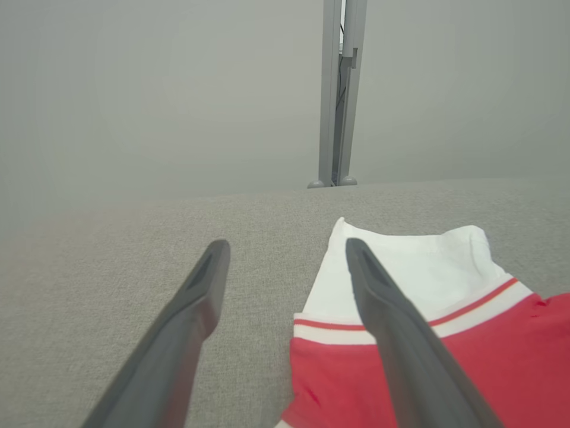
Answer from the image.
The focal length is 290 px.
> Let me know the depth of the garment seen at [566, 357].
Maybe 5.8 inches.
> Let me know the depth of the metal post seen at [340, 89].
Maybe 23.2 inches.
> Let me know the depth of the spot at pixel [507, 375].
Maybe 5.6 inches.
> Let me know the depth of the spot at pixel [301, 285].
Maybe 8.4 inches.
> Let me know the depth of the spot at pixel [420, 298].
Maybe 7.4 inches.
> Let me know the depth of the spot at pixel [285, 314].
Maybe 7.5 inches.
